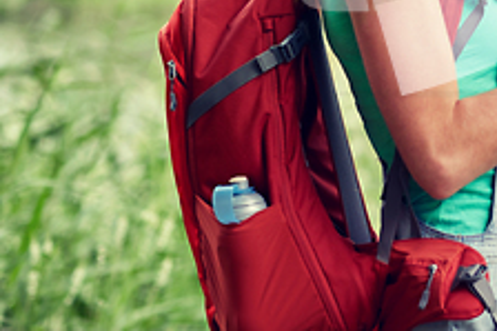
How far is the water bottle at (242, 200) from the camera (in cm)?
561.7
